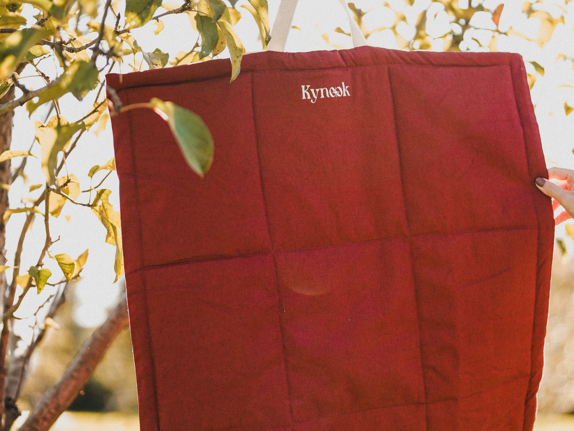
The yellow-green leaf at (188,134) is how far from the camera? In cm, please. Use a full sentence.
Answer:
The distance between the lens and the yellow-green leaf at (188,134) is 83 centimetres.
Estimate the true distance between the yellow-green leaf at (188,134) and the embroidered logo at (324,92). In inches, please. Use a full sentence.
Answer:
The direct distance between the yellow-green leaf at (188,134) and the embroidered logo at (324,92) works out to 15 inches.
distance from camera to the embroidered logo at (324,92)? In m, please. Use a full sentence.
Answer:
The camera is separated from the embroidered logo at (324,92) by 1.20 metres.
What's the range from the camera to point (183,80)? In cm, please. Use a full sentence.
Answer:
The estimated depth of point (183,80) from the camera is 115 centimetres.
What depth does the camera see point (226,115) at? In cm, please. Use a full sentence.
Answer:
The distance from the camera to point (226,115) is 115 centimetres.
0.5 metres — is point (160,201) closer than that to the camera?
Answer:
No
